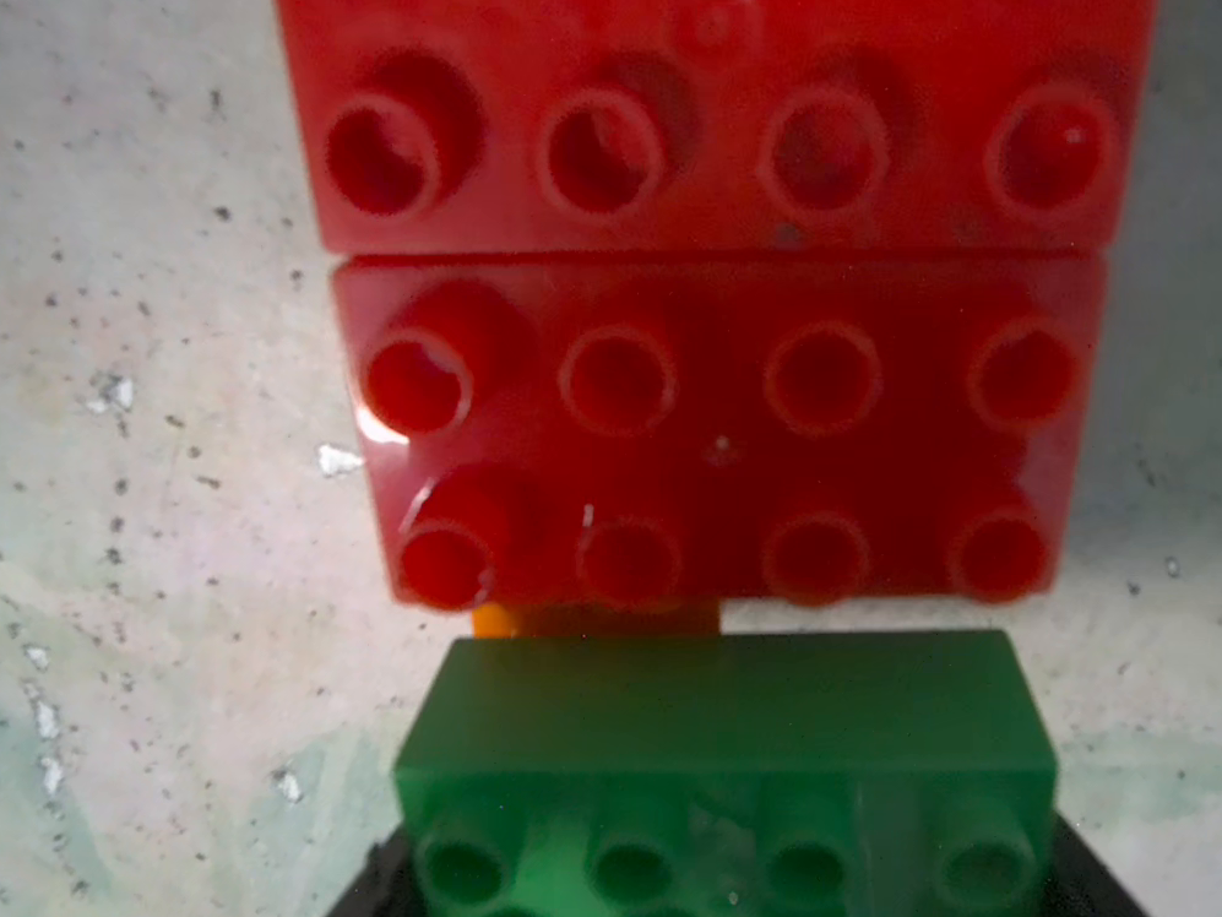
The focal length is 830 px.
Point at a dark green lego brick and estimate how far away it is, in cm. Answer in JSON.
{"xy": [742, 817], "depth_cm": 7.4}
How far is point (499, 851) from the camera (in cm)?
7.3
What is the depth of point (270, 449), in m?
0.117
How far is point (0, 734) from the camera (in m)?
0.138
